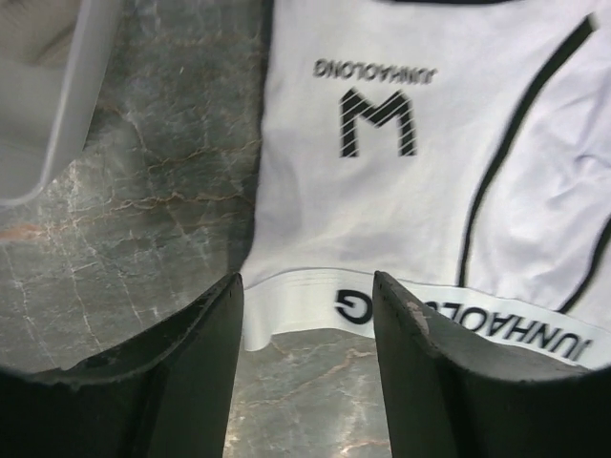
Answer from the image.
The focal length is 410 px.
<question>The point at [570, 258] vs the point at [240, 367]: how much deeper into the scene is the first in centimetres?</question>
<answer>5.2 centimeters</answer>
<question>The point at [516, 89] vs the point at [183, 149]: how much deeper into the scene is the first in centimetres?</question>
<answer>4.1 centimeters</answer>
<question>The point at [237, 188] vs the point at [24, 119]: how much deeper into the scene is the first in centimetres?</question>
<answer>3.2 centimeters</answer>
